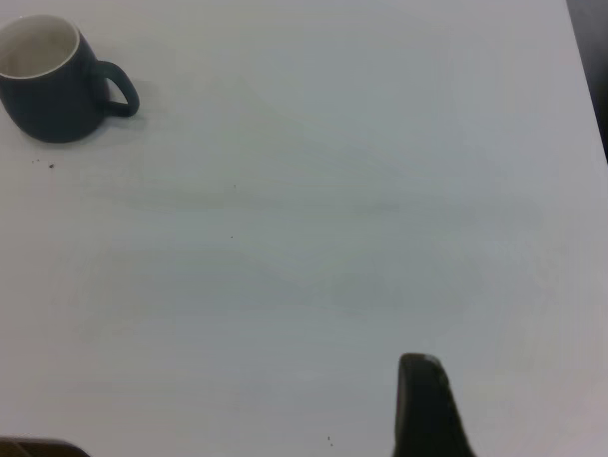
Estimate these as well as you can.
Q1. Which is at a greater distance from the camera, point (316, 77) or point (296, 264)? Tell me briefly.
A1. When point (316, 77) and point (296, 264) are compared by camera distance, the farther is point (316, 77).

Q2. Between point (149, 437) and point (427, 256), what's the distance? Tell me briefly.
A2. Point (149, 437) and point (427, 256) are 10.5 in apart.

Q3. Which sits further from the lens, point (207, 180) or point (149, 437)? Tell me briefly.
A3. Between point (149, 437) and point (207, 180), the object deeper in the scene is point (207, 180).

